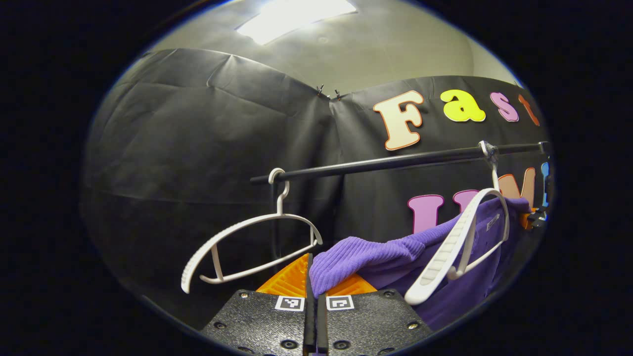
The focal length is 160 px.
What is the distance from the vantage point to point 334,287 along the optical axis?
0.080 meters

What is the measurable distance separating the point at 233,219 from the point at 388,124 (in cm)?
77.0

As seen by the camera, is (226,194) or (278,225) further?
(226,194)

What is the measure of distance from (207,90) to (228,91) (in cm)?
7.7

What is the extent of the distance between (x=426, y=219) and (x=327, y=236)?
409mm

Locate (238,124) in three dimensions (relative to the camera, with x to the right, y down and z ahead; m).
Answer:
(-0.225, -0.182, 0.393)

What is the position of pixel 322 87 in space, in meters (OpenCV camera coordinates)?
(0.049, -0.758, 0.962)

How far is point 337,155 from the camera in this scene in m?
0.792

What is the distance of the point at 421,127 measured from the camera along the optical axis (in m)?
0.560

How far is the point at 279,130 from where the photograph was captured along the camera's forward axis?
0.526 metres

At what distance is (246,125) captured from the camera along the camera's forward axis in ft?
1.364

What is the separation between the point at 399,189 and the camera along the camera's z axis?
0.592 metres

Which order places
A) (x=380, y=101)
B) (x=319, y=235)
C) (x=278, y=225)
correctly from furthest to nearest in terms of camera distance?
(x=380, y=101) → (x=319, y=235) → (x=278, y=225)

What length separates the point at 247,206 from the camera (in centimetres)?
36.1

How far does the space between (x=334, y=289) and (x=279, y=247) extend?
0.186 meters

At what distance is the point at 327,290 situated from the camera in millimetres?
75

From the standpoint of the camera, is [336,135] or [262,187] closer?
[262,187]

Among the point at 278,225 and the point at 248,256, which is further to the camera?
the point at 248,256

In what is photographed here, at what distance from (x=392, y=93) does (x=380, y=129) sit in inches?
11.60

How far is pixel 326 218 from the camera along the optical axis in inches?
24.39

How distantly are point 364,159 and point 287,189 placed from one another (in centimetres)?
54.5

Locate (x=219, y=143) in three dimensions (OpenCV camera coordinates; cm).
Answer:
(-24.4, -10.6, 33.6)

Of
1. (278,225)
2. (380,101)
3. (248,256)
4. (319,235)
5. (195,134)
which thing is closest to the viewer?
(278,225)
